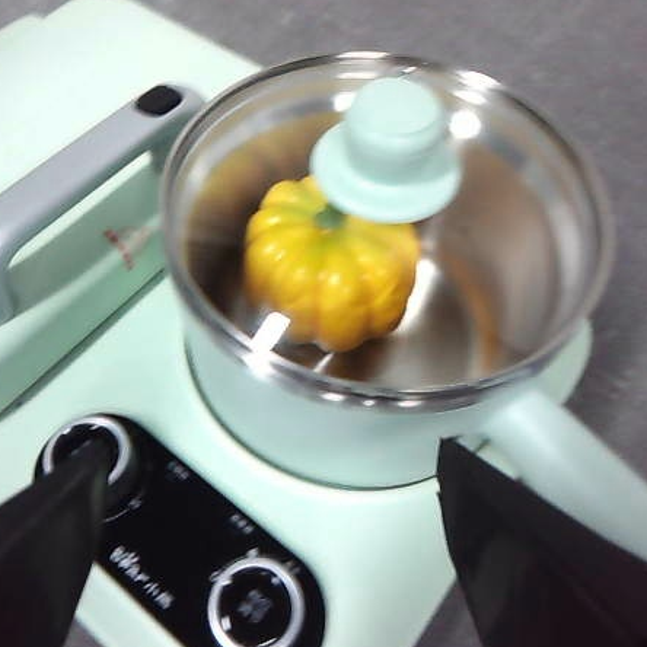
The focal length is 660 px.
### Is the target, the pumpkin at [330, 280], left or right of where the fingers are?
right

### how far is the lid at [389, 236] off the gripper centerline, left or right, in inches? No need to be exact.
2 in to the right

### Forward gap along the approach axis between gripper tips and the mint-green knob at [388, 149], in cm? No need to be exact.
10 cm

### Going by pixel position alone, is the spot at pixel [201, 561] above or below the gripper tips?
below

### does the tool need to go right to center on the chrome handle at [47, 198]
no

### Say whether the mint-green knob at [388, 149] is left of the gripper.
no

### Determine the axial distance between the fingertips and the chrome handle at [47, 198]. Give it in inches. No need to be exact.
6 in

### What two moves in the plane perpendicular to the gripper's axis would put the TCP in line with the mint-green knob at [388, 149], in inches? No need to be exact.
1 in to the right, then 2 in up

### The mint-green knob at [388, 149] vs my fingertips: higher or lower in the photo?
higher

